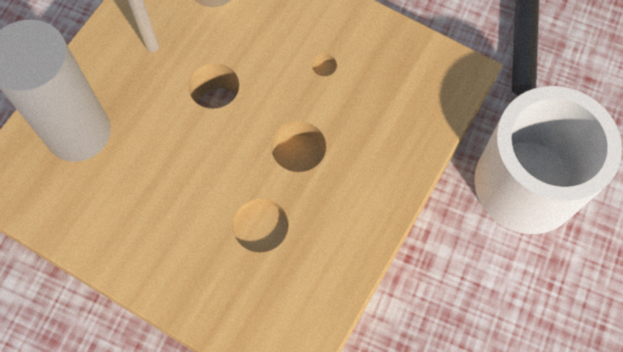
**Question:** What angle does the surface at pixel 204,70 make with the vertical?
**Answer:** About 0°

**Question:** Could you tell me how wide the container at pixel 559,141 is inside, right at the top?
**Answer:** About 0.03m

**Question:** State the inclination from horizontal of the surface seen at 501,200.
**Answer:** About 89°

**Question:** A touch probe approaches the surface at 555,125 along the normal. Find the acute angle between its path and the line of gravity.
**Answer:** About 89°

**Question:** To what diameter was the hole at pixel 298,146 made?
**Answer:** About 0.02m

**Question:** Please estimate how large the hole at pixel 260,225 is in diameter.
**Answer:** About 0.02m

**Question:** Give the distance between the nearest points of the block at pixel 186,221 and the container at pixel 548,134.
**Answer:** About 0.01m

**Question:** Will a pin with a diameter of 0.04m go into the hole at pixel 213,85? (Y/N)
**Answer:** N

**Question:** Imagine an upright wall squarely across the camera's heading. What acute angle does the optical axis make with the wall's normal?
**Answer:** About 70°

